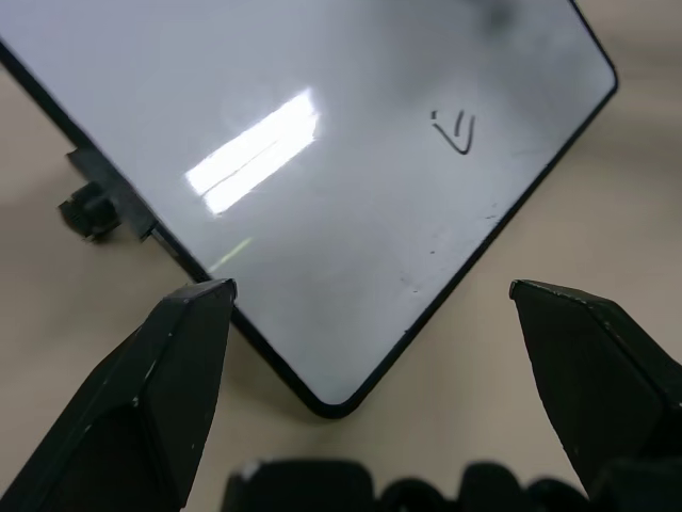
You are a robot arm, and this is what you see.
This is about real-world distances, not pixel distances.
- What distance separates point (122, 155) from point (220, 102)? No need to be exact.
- 4 centimeters
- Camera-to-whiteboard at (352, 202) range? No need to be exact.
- 17 centimeters
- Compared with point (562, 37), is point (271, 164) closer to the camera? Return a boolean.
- true
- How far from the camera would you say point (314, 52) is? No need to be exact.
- 17 centimeters
